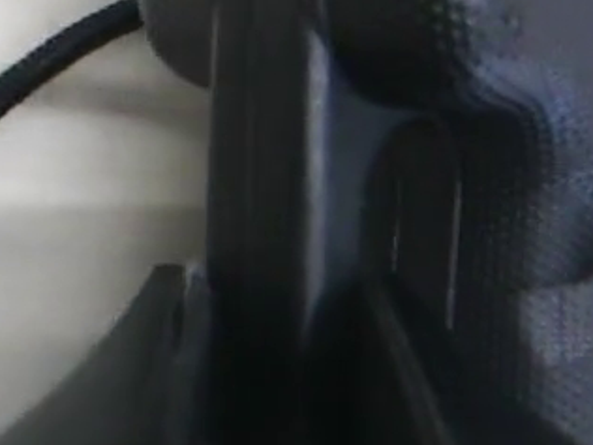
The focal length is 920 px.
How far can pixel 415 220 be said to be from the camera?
12.2 cm

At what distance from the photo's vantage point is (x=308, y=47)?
103 millimetres

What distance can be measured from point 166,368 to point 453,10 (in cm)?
4.8

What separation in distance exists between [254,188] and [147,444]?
0.040m

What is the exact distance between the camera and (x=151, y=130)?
22.5 cm

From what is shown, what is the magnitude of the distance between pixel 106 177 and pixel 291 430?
130 mm

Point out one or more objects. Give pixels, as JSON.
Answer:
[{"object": "case", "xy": [577, 8]}]

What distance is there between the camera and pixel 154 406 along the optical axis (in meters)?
0.081

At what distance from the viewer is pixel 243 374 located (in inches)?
3.50

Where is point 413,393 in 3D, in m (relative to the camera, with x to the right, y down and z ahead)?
(0.010, 0.015, 0.085)

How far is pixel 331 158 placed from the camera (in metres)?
0.106

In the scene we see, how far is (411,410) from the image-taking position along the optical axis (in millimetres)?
84

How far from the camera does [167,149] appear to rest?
22.7 centimetres

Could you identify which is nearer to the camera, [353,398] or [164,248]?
[353,398]

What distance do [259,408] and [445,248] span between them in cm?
4.8

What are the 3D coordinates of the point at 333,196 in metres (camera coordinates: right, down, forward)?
(0.004, -0.003, 0.107)
